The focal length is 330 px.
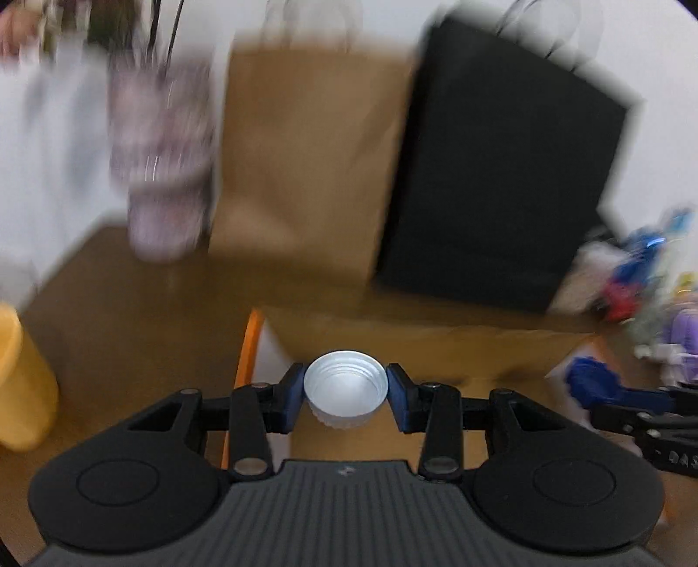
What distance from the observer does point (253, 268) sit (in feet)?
1.180

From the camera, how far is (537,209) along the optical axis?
1.031ft

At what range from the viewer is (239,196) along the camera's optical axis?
14.58 inches

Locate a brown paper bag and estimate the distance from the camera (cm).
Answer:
(306, 166), 33.5 cm

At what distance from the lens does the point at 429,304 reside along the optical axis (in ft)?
1.227

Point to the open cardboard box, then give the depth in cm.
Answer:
(436, 349), 24.8 cm

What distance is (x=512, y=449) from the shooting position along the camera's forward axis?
61 mm

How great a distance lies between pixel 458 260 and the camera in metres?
0.359

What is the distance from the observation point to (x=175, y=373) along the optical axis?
0.238 meters

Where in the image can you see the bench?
(131,314)

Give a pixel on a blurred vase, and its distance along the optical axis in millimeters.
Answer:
(162, 157), 277 millimeters

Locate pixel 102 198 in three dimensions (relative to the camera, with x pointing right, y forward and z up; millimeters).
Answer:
(-413, 418, 156)

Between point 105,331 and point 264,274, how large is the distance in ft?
0.607

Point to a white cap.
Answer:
[346, 388]

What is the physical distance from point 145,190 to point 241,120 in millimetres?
136

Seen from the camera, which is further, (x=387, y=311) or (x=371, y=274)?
(x=371, y=274)

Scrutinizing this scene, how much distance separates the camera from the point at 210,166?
351mm

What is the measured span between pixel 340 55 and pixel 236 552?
14.46 inches

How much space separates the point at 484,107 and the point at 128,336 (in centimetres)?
39.9

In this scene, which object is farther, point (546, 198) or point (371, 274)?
point (371, 274)

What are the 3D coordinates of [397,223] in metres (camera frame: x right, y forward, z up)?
(0.053, 0.340, 0.072)
